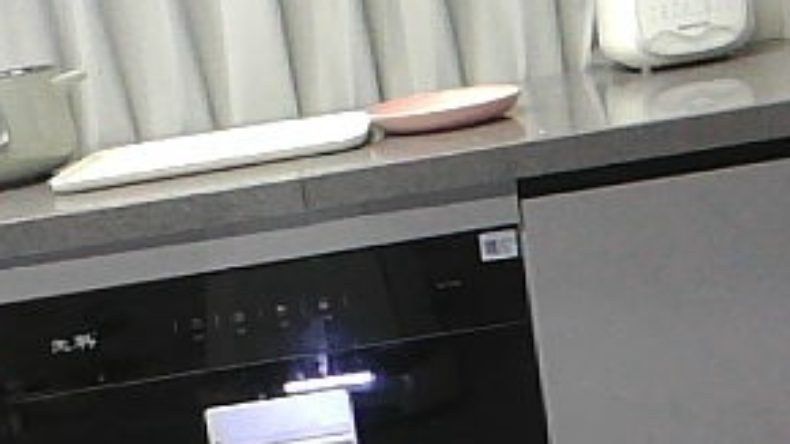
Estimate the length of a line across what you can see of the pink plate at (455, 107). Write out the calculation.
Actual size ≈ 16.9 cm
Edge pixels: (375, 119), (515, 99)
Size in the image = sqrt((515 - 375)^2 + (119 - 99)^2) = 141 px
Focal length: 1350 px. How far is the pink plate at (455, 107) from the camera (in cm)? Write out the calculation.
Distance = focal length * actual size / size in the image = 1350 * 16.9 / 141 = 161.8 cm
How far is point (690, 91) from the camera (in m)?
1.611
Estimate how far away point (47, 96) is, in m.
1.699
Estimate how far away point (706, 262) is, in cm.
147.7
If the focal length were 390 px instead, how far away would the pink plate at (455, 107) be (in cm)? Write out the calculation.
Distance = focal length * actual size / size in the image = 390 * 16.9 / 141 = 46.7 cm
